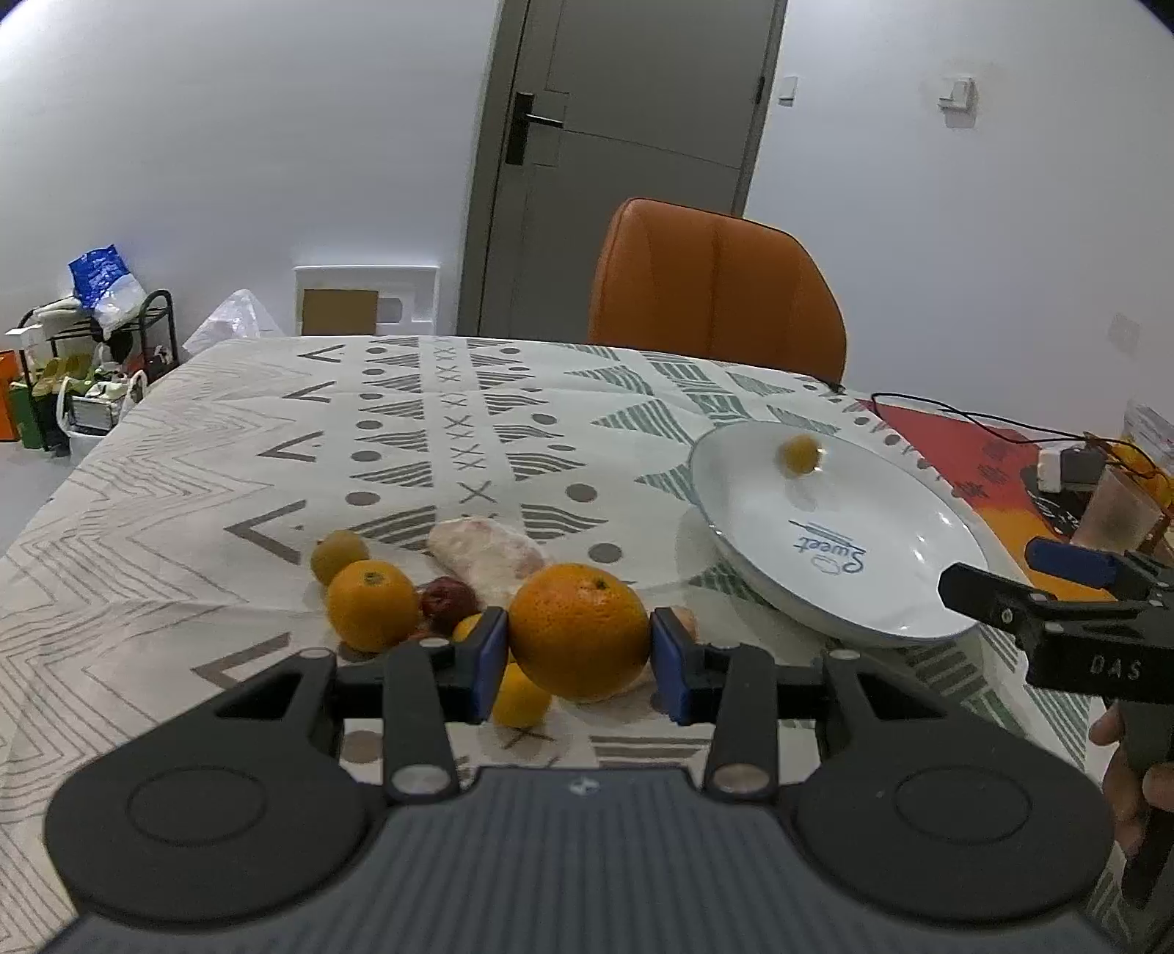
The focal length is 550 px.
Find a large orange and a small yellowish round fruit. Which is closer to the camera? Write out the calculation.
Large orange: at (577, 624), depth ~ 13.5 cm
Small yellowish round fruit: at (340, 548), depth ~ 22.6 cm
Depths: 13.5 < 22.6
Closer: large orange
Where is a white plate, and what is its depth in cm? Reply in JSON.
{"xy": [850, 544], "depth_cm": 32.4}
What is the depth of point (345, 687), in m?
0.088
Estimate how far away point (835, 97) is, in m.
1.103
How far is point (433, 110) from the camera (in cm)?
126.5
